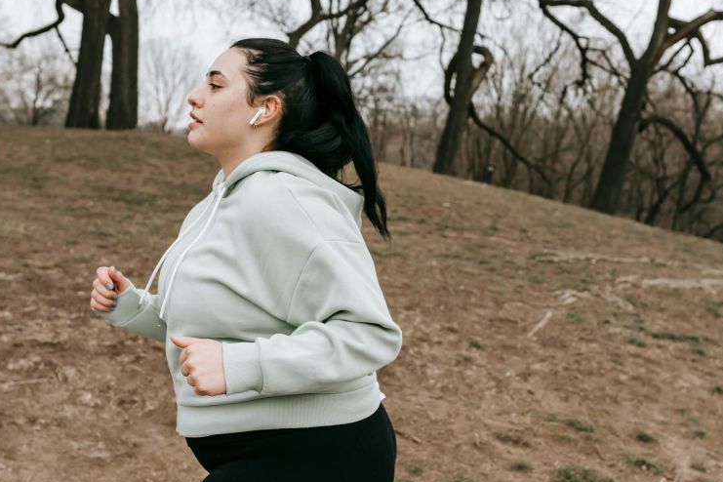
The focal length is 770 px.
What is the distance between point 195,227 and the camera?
1.72 m

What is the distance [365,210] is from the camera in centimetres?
177

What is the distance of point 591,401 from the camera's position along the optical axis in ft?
16.8

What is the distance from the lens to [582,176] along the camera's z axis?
36544 mm

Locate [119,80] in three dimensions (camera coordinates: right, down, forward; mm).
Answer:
(-4158, -2765, 13641)

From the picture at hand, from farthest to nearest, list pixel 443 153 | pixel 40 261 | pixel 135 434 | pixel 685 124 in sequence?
pixel 685 124 → pixel 443 153 → pixel 40 261 → pixel 135 434

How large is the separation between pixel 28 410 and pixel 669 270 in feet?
23.6

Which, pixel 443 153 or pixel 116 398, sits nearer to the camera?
pixel 116 398

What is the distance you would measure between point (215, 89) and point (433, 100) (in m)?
34.3

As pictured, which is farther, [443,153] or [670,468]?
[443,153]

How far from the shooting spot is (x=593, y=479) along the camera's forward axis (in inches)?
159

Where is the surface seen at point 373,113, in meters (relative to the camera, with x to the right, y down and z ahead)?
(0.49, -5.23, 31.87)

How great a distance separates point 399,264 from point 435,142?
34.5 m

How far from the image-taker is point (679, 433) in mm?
4714

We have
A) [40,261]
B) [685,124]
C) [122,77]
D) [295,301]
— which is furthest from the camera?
[685,124]

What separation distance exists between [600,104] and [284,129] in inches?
1298

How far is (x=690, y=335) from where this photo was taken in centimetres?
672

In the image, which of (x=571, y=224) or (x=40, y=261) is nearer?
(x=40, y=261)

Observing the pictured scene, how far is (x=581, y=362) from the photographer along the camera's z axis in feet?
19.1

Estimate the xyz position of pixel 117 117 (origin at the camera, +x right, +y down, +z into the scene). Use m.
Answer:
(-4.29, -2.17, 13.95)

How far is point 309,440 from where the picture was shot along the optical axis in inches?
57.7

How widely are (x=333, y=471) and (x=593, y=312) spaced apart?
6018 millimetres

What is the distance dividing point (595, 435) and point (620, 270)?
454 cm
